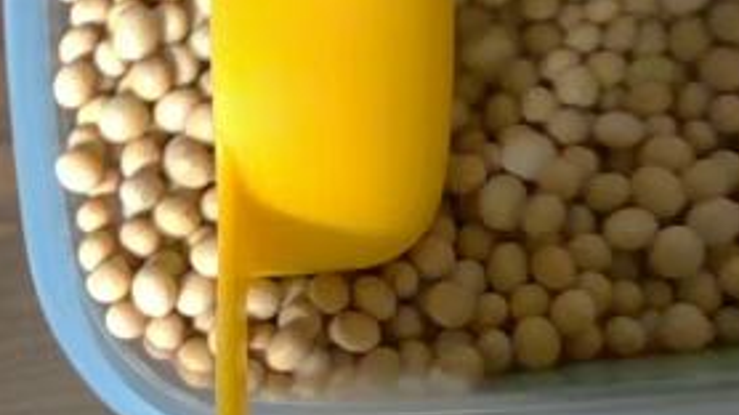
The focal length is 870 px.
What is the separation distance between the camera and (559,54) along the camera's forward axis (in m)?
0.14

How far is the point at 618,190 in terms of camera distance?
0.14 metres

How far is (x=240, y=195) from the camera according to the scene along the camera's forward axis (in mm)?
116

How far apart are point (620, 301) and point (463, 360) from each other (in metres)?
0.03

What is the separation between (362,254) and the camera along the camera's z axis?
0.407 feet

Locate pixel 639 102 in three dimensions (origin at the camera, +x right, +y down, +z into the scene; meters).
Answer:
(0.040, -0.015, 0.142)

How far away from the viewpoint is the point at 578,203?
0.457 ft

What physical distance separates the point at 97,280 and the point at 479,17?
0.07m

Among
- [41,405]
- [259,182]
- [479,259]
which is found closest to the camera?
[259,182]

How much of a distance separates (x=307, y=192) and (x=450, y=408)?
35mm

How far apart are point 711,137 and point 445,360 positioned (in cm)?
5.3

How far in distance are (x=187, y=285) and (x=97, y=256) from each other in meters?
0.01

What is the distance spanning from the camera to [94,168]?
0.13 meters

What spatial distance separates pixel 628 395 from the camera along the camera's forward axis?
11.3cm

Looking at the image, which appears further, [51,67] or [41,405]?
[41,405]

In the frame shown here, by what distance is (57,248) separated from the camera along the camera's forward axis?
0.417ft

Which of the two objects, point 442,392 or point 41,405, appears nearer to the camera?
point 442,392

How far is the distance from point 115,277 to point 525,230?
0.206 ft

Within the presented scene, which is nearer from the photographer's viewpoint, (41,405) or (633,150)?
(633,150)

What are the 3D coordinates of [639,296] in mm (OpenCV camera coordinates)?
(39, 14, 135)

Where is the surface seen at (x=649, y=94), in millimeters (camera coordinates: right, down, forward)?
(41, -17, 141)

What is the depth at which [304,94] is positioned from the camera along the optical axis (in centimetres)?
11.8

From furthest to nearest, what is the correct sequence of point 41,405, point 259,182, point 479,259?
point 41,405 > point 479,259 > point 259,182
